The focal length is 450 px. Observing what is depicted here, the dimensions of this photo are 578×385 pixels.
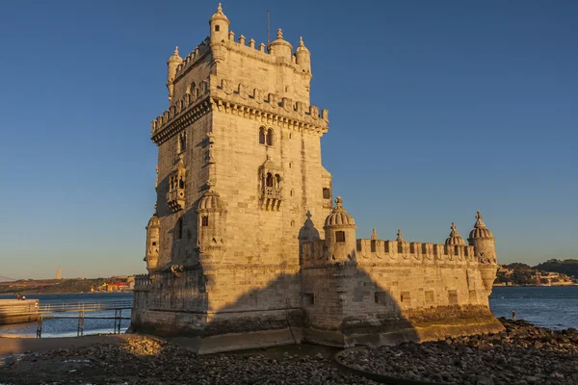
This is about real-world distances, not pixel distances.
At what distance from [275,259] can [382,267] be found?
683 cm

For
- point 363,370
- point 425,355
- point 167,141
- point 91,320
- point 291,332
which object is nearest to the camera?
point 363,370

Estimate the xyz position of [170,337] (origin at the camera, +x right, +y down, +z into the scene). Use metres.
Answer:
(-7.06, 8.67, 26.84)

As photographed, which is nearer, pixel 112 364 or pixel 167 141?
pixel 112 364

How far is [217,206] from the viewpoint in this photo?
83.0 ft

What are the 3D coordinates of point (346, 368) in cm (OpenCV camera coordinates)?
(257, 788, 2011)

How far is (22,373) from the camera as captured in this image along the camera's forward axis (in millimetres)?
19625

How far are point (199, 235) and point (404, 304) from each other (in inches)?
547

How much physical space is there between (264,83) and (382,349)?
1872 centimetres

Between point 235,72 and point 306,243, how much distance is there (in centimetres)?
1215

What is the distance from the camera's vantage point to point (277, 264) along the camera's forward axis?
27.9m

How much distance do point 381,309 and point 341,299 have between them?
11.0 feet

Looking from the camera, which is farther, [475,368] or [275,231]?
[275,231]

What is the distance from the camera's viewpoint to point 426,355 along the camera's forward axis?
2328 cm

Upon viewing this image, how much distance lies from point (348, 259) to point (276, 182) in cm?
673

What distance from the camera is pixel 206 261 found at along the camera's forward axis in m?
24.9

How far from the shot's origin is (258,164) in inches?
1129

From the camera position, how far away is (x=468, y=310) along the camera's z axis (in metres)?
33.6

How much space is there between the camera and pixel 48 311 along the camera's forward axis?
4491 centimetres

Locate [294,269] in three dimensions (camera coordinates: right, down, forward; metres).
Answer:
(0.34, 4.89, 28.67)

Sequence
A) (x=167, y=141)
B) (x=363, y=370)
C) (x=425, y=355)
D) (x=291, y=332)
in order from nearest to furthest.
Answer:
(x=363, y=370)
(x=425, y=355)
(x=291, y=332)
(x=167, y=141)

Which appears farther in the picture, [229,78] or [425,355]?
[229,78]

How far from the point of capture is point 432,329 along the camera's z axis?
1162 inches
